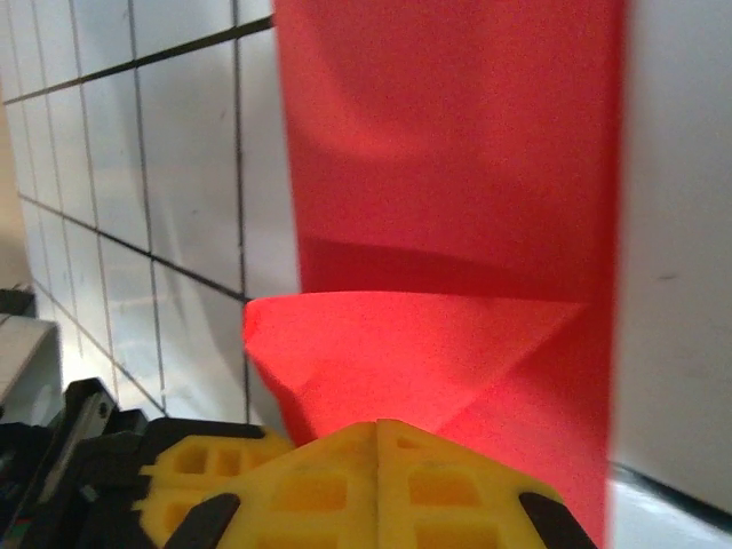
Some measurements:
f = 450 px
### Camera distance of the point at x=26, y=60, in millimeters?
389 mm

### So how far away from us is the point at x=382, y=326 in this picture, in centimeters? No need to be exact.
13 cm

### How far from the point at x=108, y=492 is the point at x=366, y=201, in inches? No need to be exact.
5 in

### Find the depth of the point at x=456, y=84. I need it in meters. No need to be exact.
0.10 m

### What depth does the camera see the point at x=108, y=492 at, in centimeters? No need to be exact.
14 cm

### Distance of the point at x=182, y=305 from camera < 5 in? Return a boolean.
False

